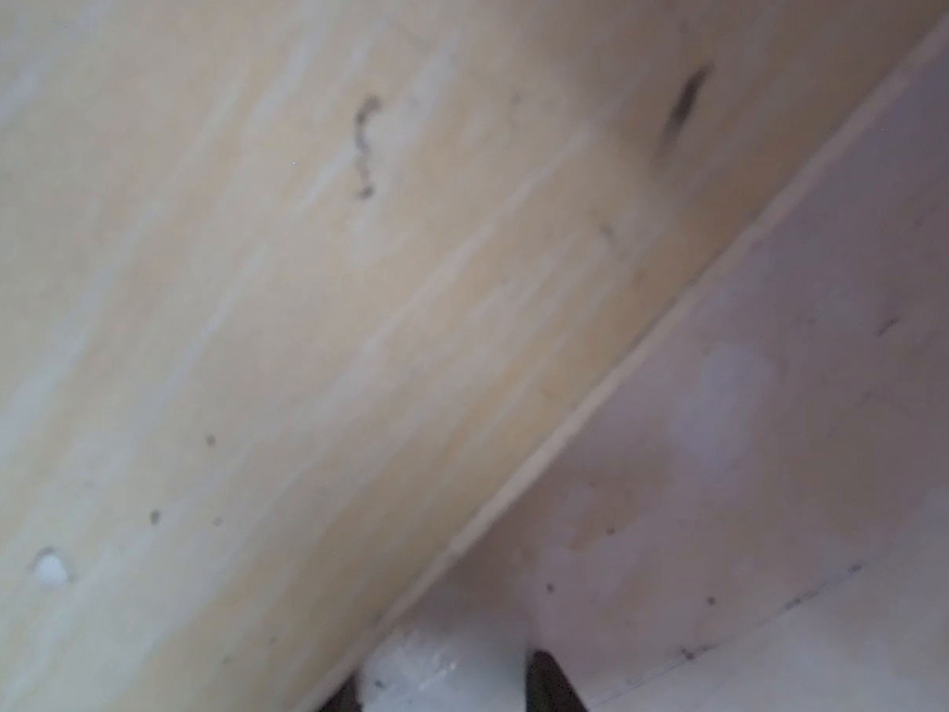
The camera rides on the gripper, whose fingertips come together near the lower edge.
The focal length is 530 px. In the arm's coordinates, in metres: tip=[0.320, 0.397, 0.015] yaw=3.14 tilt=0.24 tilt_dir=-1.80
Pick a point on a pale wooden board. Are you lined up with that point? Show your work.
Pale wooden board: pixel (54, 301)
Going straight down, the gripper lands at: (433, 674)
Offset right in the image ≈ -0.046 m
Offset up in the image ≈ 0.067 m
Image right, in the arm's axes = (cos(yaw), sin(yaw)) = (cos(3.14), sin(3.14)) = (-1.000, 0.002)
Image up, in the arm's axes = (-sin(yaw), cos(yaw)) = (-0.002, -1.000)
Move = offset right * image right + offset up * image up = -0.046 * (-1.000, 0.002) + 0.067 * (-0.002, -1.000) = (0.046, -0.067) m
Target = tip + move = (0.320, 0.397) + (0.046, -0.067) = (0.366, 0.330) m
Distance to move = sqrt(0.046^2 + (-0.067)^2) = 0.081 m
Lined up (within 0.02 m)? 0.081 >= 0.02, so no
